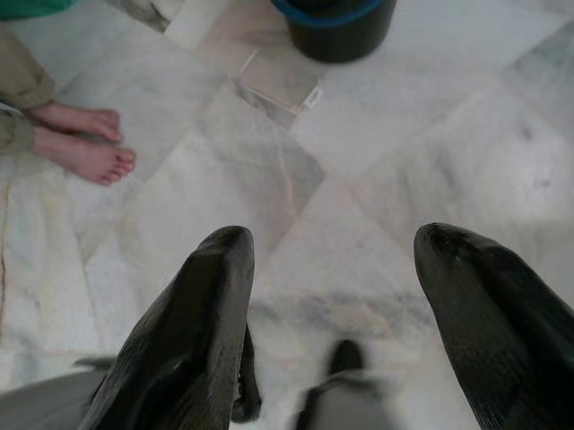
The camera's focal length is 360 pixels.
Question: I need to know if point (508, 221) is closer than 290 mm to the camera. Answer in JSON.
Answer: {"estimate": false}

Question: please estimate depth for point (207, 196)
(Unit: mm) Answer in JSON.
Answer: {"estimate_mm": 768}

Question: If I'm looking through this camera, how far away is point (569, 184)? (Unit: mm) Answer in JSON.
Answer: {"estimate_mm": 657}

